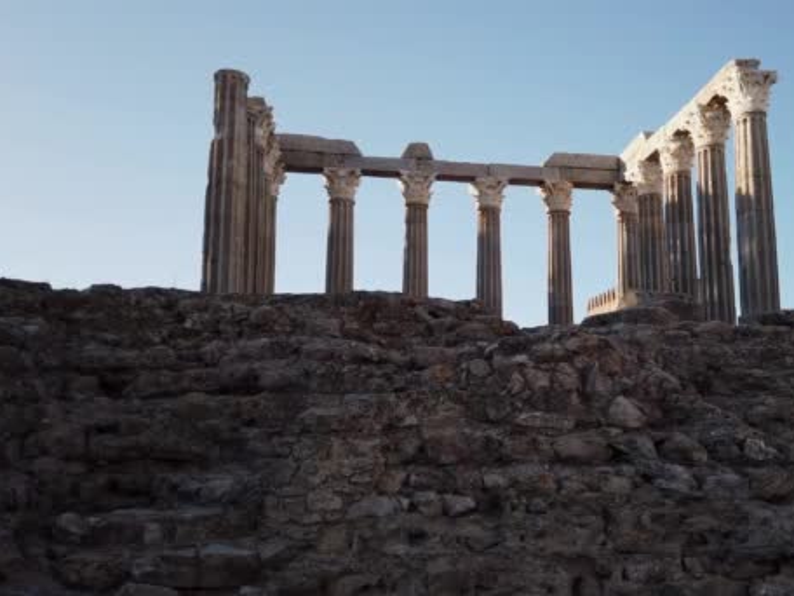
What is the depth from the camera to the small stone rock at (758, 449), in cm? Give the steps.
Edges: (742, 449), (779, 452)
Actual size parallel to the image plane ≈ 32.3 cm
Size in the image = √((779 − 742)² + (452 − 449)²) = 37 px
Focal length ≈ 890 px
Distance from the camera = focal length × actual size ÷ size in the image = 890 × 32.3 ÷ 37 = 776.9 cm
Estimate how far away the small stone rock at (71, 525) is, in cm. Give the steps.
Edges: (52, 527), (90, 527)
Actual size parallel to the image plane ≈ 27.1 cm
Size in the image = 90 − 52 = 38 px
Distance from the camera = focal length × actual size ÷ size in the image = 890 × 27.1 ÷ 38 = 634.7 cm
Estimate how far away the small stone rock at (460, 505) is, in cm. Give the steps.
Edges: (443, 505), (476, 505)
Actual size parallel to the image plane ≈ 26.4 cm
Size in the image = 476 − 443 = 33 px
Distance from the camera = focal length × actual size ÷ size in the image = 890 × 26.4 ÷ 33 = 712.0 cm
